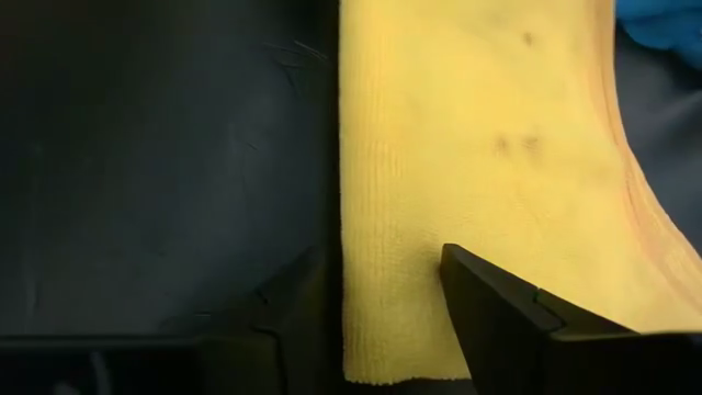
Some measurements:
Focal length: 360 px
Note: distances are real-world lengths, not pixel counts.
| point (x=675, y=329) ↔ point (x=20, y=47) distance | 25.5 cm |
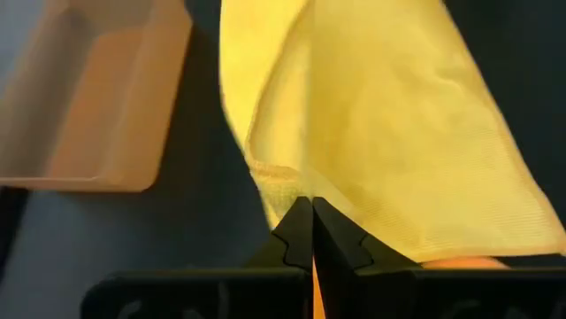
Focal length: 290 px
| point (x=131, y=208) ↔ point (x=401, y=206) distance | 26.6 cm |
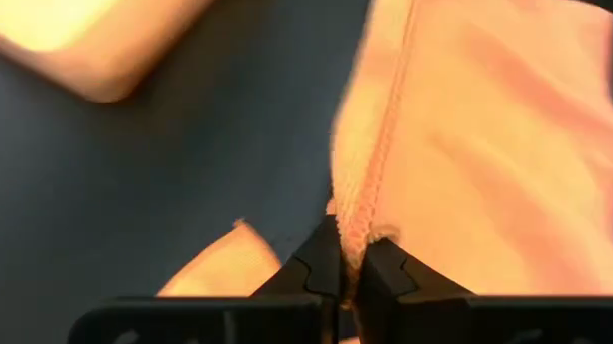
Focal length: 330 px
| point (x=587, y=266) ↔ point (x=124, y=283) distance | 29.5 cm |
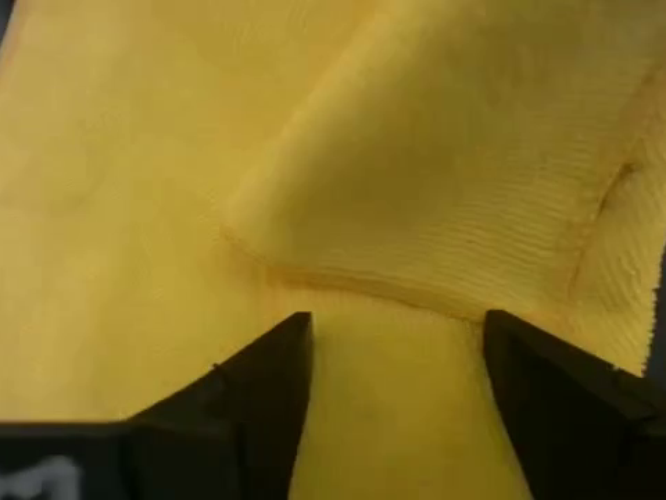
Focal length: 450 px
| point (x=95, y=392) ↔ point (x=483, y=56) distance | 12.6 cm |
